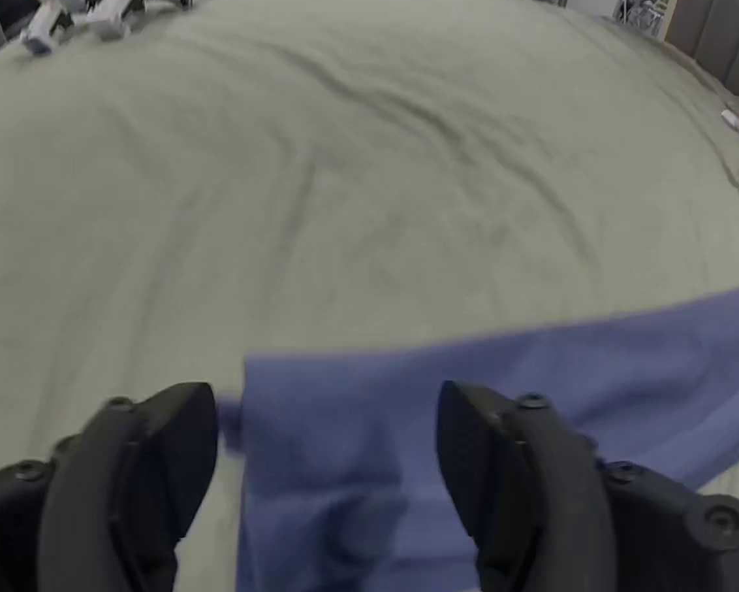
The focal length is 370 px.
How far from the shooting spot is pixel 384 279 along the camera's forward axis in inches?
9.39

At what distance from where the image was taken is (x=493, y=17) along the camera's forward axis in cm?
61.3

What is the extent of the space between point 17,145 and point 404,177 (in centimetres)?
41.7

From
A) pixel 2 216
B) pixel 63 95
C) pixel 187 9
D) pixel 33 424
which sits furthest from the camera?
pixel 187 9

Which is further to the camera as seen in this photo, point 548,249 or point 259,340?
point 548,249

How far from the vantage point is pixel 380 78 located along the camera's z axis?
38.7 centimetres

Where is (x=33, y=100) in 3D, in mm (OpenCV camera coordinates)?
(-447, -238, 301)

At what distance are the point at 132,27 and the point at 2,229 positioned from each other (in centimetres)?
51.7

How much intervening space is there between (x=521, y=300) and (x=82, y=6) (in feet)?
2.86

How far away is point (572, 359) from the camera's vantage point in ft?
0.62

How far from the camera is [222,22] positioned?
471 millimetres

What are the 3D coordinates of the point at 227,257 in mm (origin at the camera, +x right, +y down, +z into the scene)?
(-92, -23, 228)

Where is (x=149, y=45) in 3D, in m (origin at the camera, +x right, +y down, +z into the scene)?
(-0.333, -0.369, 0.400)

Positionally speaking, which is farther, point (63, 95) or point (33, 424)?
point (63, 95)

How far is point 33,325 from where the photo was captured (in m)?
0.17

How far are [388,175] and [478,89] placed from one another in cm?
22.6

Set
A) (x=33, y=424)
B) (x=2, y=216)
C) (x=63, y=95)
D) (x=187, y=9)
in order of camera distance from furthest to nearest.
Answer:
(x=187, y=9) > (x=63, y=95) > (x=2, y=216) > (x=33, y=424)

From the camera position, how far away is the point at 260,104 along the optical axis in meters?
0.33

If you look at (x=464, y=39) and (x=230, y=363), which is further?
(x=464, y=39)

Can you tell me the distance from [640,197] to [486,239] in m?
0.22

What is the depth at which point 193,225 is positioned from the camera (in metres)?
0.23

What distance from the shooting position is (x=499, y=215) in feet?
0.93

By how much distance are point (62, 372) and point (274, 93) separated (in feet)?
1.10
